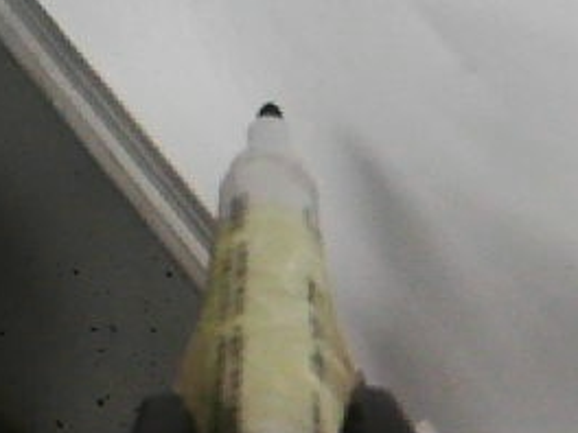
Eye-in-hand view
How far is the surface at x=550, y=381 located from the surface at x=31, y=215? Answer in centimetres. around 102.1 cm
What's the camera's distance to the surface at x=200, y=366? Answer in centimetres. around 12.5 cm
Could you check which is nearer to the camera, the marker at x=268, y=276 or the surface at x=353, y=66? the marker at x=268, y=276
